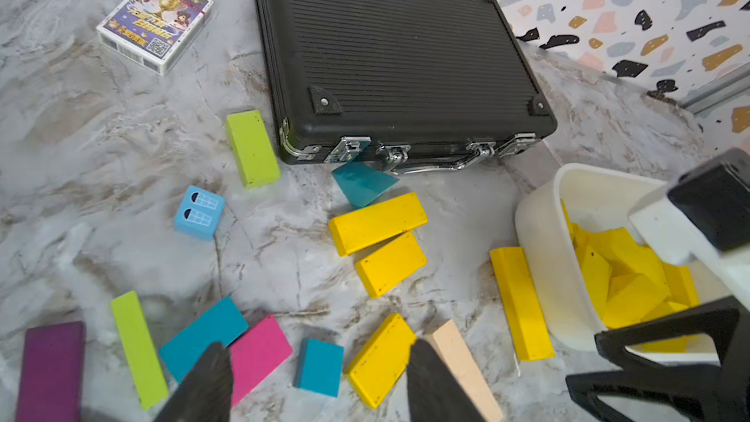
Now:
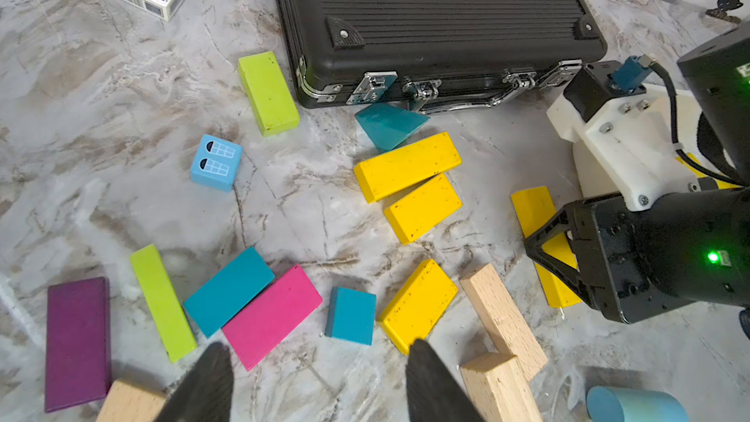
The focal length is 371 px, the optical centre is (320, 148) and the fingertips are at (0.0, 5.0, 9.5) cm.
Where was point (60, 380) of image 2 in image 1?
out of view
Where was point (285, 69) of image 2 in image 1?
[269, 126]
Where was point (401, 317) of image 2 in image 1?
[366, 370]
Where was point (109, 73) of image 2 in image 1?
[104, 122]
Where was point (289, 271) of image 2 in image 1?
[262, 320]
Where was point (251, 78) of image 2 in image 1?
[237, 134]
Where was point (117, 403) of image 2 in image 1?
out of view
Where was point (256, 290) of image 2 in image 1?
[230, 339]
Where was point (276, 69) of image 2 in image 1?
[261, 126]
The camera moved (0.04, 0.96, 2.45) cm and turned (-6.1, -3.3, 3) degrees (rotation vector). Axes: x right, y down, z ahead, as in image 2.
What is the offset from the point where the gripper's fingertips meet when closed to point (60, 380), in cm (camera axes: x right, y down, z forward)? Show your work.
Same point in image 1: out of view, so can't triangulate
Depth by eye ≈ 19.4 cm
Right of the camera ≈ -13.6 cm
Down from the camera ≈ 11.3 cm
Offset = (right, down, depth) − fingertips = (-13.6, 11.3, 19.4) − (0.0, 5.0, 9.5) = (-13.6, 6.3, 9.9) cm
If I closed now, would that point be between the fingertips? no
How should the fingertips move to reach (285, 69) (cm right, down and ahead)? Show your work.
Same point in image 1: (269, 126)
Lens distortion: small, but non-square pixels can throw off triangulation
Depth by eye ≈ 31.6 cm
Right of the camera ≈ -3.0 cm
Down from the camera ≈ -6.3 cm
Offset = (right, down, depth) − fingertips = (-3.0, -6.3, 31.6) − (0.0, 5.0, 9.5) = (-3.0, -11.3, 22.1) cm
If I closed now, would that point be between the fingertips? no
